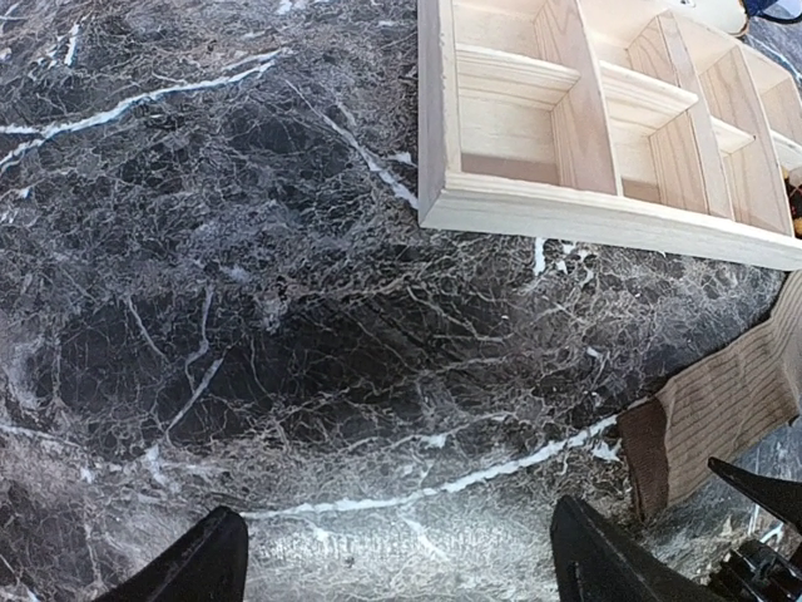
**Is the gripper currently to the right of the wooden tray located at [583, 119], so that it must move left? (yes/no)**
no

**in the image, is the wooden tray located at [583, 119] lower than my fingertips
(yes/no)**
no

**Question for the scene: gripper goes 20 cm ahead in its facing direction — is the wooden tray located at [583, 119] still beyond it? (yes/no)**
no

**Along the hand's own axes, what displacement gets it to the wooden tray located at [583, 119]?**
right 9.3 cm, up 9.4 cm, forward 14.5 cm

